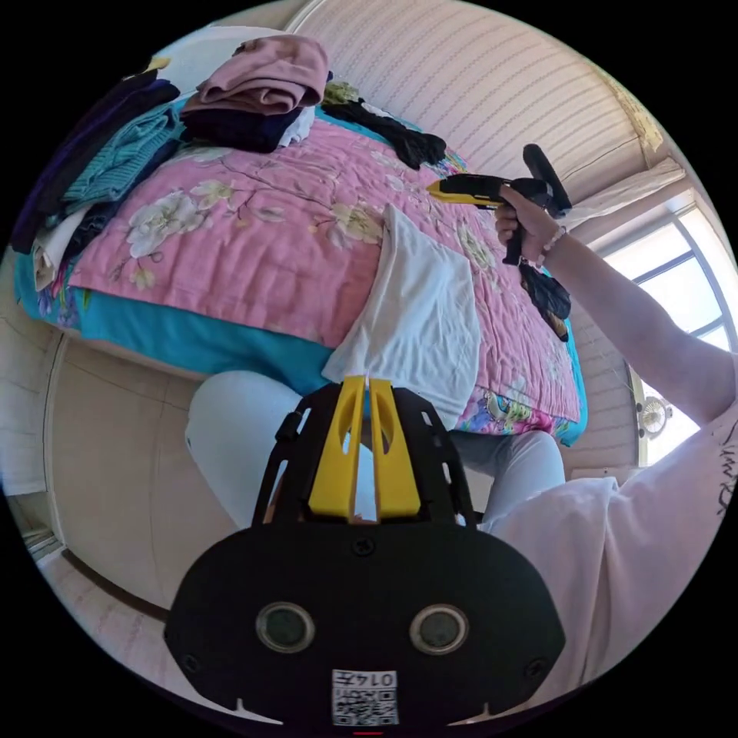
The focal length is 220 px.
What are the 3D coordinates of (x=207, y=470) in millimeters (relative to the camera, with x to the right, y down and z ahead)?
(-182, 104, 184)

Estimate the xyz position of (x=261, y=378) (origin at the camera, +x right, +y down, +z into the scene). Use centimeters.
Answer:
(-14.4, 0.3, 26.0)

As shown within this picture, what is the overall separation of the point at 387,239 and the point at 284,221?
0.185m

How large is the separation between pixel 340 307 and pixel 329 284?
37 mm

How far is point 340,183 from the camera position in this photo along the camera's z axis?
342mm

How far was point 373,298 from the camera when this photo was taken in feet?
0.992

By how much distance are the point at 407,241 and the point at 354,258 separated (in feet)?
0.465

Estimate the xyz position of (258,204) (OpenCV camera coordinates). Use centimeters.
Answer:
(-17.9, -27.0, 24.7)

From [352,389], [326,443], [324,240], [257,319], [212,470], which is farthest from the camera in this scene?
[324,240]

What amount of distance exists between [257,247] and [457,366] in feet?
1.219

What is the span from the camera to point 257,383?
0.821ft

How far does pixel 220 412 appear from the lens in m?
0.205

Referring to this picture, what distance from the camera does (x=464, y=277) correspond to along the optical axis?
0.460 meters

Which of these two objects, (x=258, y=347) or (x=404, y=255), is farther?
(x=404, y=255)

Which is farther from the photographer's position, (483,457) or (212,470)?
(483,457)

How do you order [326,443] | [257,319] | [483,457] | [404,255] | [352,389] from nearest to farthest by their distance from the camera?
[326,443] < [352,389] < [257,319] < [404,255] < [483,457]

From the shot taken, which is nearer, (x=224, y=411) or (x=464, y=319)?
(x=224, y=411)

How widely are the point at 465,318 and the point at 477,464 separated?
1.582 ft

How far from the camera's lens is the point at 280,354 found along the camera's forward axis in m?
0.265

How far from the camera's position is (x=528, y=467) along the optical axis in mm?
443

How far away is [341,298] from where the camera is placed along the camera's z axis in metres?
0.290

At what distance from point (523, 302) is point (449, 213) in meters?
0.418

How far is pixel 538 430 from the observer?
1.906 ft
